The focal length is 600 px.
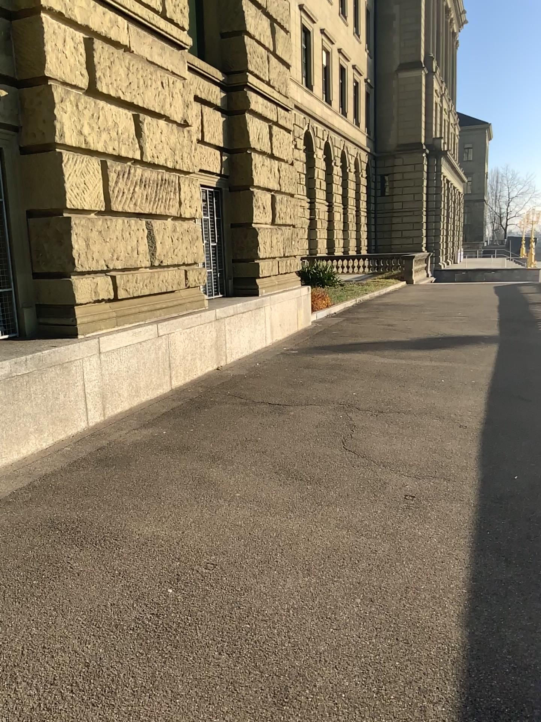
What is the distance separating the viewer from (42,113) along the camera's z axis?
475 cm

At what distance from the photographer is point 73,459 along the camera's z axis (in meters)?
4.18

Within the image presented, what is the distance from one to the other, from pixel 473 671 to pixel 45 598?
5.70 ft

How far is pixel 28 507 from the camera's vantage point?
341 cm

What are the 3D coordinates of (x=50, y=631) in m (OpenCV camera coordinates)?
(-0.85, 1.08, 2.33)

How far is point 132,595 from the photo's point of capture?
256cm

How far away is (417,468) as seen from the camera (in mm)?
4004

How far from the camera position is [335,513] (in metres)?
3.35

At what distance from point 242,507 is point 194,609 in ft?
3.22

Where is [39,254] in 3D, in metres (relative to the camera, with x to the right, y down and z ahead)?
(-1.89, -0.81, 4.91)

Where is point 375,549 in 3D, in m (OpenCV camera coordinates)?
(0.52, 0.97, 2.95)

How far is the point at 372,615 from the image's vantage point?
2.44 metres

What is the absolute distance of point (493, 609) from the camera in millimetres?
2490

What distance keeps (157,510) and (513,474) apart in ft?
7.22

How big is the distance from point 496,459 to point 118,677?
2.91 meters

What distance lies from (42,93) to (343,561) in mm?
4203

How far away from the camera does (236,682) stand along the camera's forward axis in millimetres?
2078

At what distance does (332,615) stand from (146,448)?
2.31 meters
